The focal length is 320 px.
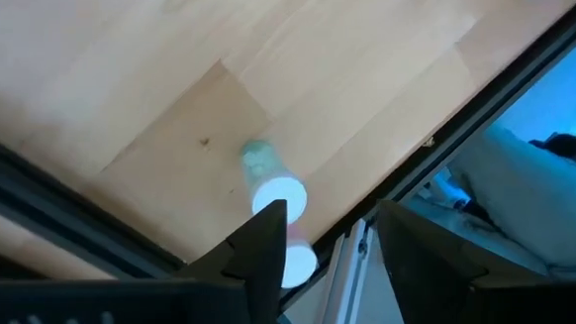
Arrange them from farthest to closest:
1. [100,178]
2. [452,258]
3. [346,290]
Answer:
[346,290] → [100,178] → [452,258]

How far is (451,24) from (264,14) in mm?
127

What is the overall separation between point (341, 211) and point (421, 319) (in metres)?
0.170

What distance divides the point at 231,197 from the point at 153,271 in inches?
2.49

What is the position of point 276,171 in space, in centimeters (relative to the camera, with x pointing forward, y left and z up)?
(16.3, 0.6, -0.5)

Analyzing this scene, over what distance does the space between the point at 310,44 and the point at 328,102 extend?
0.124 feet

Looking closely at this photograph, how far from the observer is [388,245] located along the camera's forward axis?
8.8cm

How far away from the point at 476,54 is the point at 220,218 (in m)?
0.213

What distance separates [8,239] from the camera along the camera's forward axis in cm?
18.3

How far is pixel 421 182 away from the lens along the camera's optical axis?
250mm

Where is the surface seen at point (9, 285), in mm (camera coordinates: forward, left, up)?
(37, 31, -14)

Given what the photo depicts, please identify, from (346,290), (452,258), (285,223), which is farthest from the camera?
(346,290)

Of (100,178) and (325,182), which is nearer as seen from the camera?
(100,178)

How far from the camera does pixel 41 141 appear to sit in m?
0.169

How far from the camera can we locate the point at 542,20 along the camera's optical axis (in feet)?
0.741

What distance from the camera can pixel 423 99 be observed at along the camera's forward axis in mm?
223

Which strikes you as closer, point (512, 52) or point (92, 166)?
point (92, 166)

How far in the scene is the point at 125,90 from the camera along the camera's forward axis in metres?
0.171

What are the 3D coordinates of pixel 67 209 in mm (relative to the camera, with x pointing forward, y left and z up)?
(171, 115, -25)

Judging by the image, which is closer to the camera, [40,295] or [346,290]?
[40,295]

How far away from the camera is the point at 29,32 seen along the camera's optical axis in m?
0.152

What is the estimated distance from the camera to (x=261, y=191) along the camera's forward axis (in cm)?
15.5

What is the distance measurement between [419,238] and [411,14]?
0.571 ft
